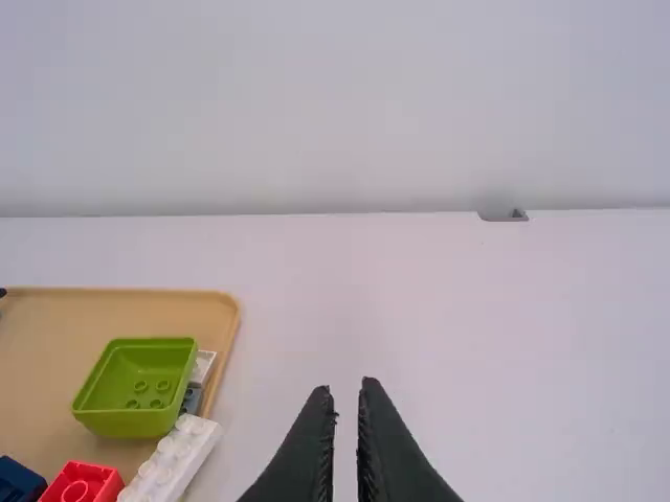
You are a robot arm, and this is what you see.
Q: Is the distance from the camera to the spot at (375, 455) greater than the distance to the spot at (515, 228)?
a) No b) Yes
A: a) No
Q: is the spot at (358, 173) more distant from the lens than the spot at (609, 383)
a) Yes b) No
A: a) Yes
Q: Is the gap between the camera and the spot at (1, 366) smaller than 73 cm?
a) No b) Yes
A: b) Yes
